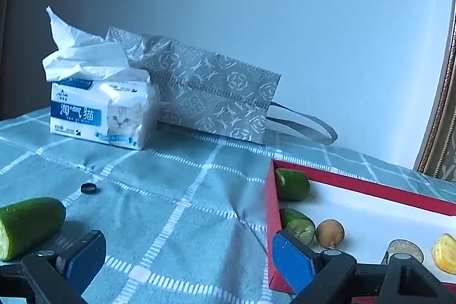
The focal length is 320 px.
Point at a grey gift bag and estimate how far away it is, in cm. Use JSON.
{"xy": [208, 92], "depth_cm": 50.4}
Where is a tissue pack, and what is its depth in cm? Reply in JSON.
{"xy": [118, 113], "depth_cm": 38.4}
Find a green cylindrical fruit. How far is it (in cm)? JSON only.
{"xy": [7, 231], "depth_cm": 17.8}
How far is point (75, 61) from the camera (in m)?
0.384
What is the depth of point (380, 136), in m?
0.733
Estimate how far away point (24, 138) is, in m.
0.371
